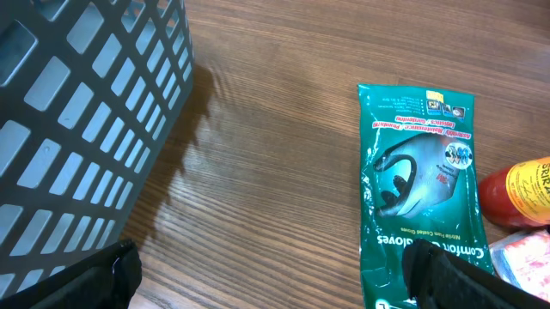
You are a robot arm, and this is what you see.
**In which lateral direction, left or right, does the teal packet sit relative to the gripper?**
right

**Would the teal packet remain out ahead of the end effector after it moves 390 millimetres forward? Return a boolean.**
false

